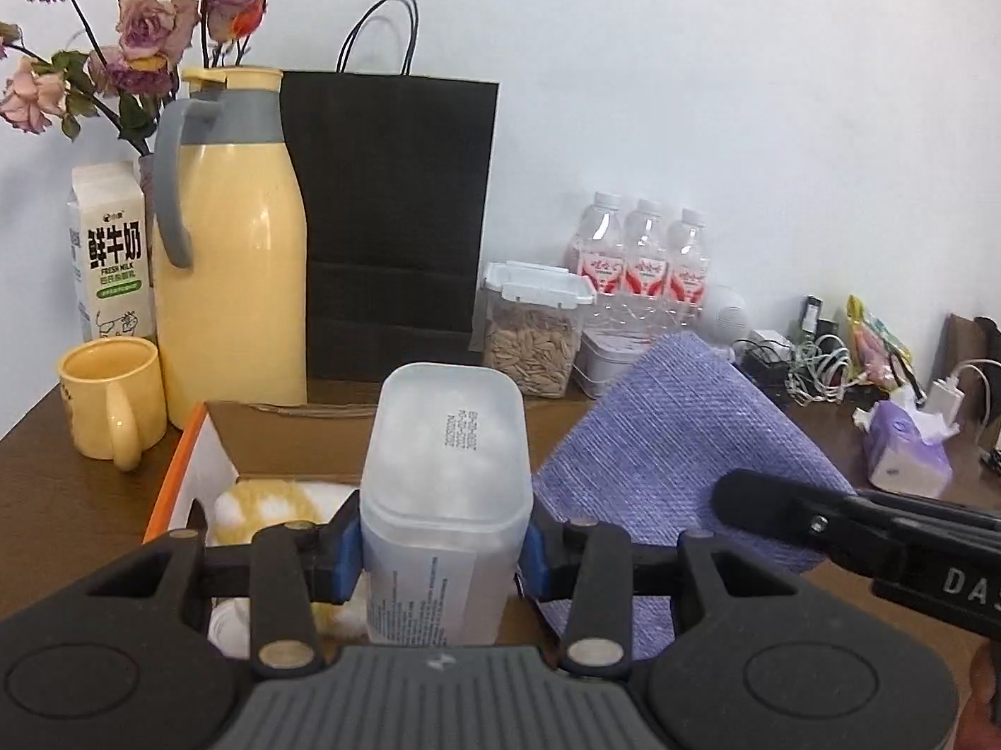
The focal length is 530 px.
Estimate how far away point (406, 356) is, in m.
0.564
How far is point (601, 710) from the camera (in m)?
0.048
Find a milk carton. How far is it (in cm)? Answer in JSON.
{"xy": [112, 253], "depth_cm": 43.6}
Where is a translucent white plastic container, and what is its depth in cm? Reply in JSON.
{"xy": [447, 472], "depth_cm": 11.8}
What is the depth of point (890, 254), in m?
0.668
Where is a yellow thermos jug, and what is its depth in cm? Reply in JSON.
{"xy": [228, 239], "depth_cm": 36.9}
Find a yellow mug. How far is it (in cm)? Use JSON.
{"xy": [112, 394], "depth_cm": 34.5}
